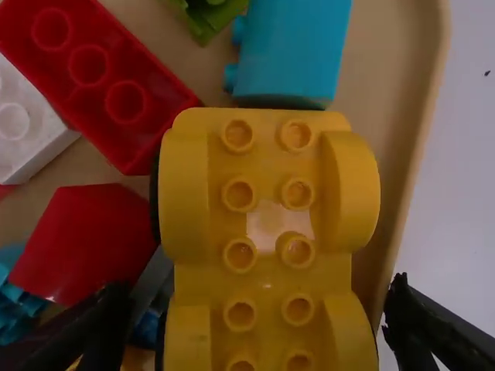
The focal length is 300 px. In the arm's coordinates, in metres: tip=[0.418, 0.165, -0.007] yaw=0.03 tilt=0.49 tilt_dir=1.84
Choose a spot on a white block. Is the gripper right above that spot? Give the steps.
White block: pixel (27, 119)
Where the gripper would land: (255, 297)
Gap right in the image ≈ -0.076 m
Gap up in the image ≈ 0.058 m
Image right, in the arm's axes = (cos(yaw), sin(yaw)) = (cos(0.03), sin(0.03)) = (1.000, 0.030)
Image up, in the arm's axes = (-sin(yaw), cos(yaw)) = (-0.030, 1.000)
Move = gap right · image right + gap up · image up = -0.076 · (1.000, 0.030) + 0.058 · (-0.030, 1.000) = (-0.078, 0.056) m
Target = tip + move = (0.418, 0.165) + (-0.078, 0.056) = (0.340, 0.221) m
Distance to move = √((-0.078)² + 0.056²) = 0.096 m
Lined up (within 0.02 m)? 0.096 ≥ 0.02, so no
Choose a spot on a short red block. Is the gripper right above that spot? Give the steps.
Short red block: pixel (89, 240)
Where the gripper would land: (255, 297)
Gap right in the image ≈ -0.047 m
Gap up in the image ≈ 0.019 m
Image right, in the arm's axes = (cos(yaw), sin(yaw)) = (cos(0.03), sin(0.03)) = (1.000, 0.030)
Image up, in the arm's axes = (-sin(yaw), cos(yaw)) = (-0.030, 1.000)
Move = gap right · image right + gap up · image up = -0.047 · (1.000, 0.030) + 0.019 · (-0.030, 1.000) = (-0.048, 0.018) m
Target = tip + move = (0.418, 0.165) + (-0.048, 0.018) = (0.370, 0.183) m
Distance to move = √((-0.048)² + 0.018²) = 0.051 m
Lined up (within 0.02 m)? 0.051 ≥ 0.02, so no
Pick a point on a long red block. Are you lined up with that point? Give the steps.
Long red block: pixel (89, 65)
Where the gripper would land: (255, 297)
Gap right in the image ≈ -0.048 m
Gap up in the image ≈ 0.072 m
Image right, in the arm's axes = (cos(yaw), sin(yaw)) = (cos(0.03), sin(0.03)) = (1.000, 0.030)
Image up, in the arm's axes = (-sin(yaw), cos(yaw)) = (-0.030, 1.000)
Move = gap right · image right + gap up · image up = -0.048 · (1.000, 0.030) + 0.072 · (-0.030, 1.000) = (-0.050, 0.071) m
Target = tip + move = (0.418, 0.165) + (-0.050, 0.071) = (0.368, 0.236) m
Distance to move = √((-0.050)² + 0.071²) = 0.087 m
Lined up (within 0.02 m)? 0.087 ≥ 0.02, so no
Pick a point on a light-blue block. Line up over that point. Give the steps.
Light-blue block: pixel (293, 50)
Where the gripper would land: (255, 297)
Gap right in the image ≈ 0.012 m
Gap up in the image ≈ 0.072 m
Image right, in the arm's axes = (cos(yaw), sin(yaw)) = (cos(0.03), sin(0.03)) = (1.000, 0.030)
Image up, in the arm's axes = (-sin(yaw), cos(yaw)) = (-0.030, 1.000)
Move = gap right · image right + gap up · image up = 0.012 · (1.000, 0.030) + 0.072 · (-0.030, 1.000) = (0.010, 0.072) m
Target = tip + move = (0.418, 0.165) + (0.010, 0.072) = (0.428, 0.237) m
Distance to move = √(0.010² + 0.072²) = 0.073 m
Lined up already (within 0.02 m)? 0.073 ≥ 0.02, so no
